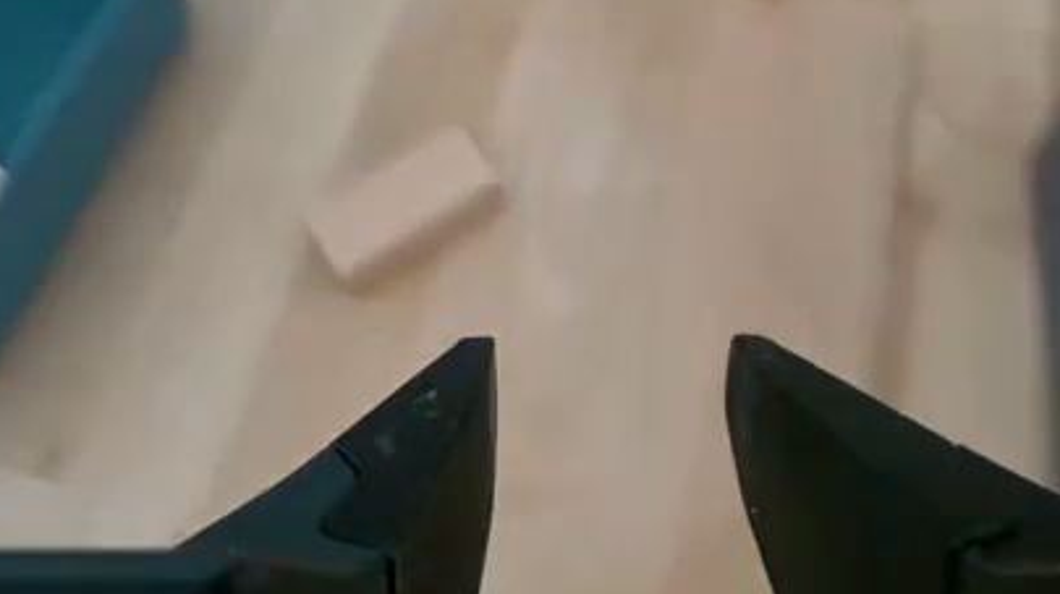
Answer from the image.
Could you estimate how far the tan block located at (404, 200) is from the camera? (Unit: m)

0.275 m

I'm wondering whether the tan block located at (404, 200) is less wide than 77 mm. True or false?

True

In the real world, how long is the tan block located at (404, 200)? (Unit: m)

0.061 m

